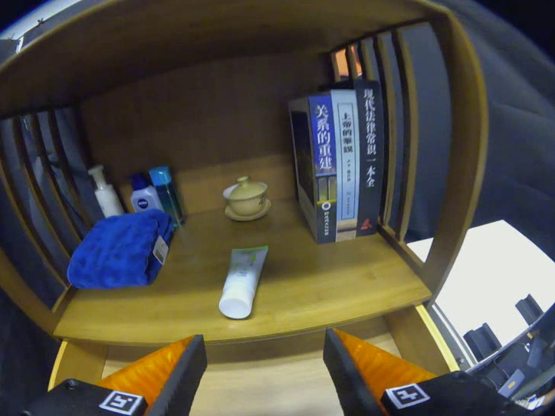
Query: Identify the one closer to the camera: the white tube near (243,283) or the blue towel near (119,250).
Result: white tube
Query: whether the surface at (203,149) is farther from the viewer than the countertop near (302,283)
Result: yes
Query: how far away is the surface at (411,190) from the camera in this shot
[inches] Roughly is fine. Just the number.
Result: 12
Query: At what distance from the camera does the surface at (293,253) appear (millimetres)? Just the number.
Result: 380
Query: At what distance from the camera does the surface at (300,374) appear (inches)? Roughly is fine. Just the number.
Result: 11
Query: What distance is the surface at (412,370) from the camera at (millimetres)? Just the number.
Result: 76
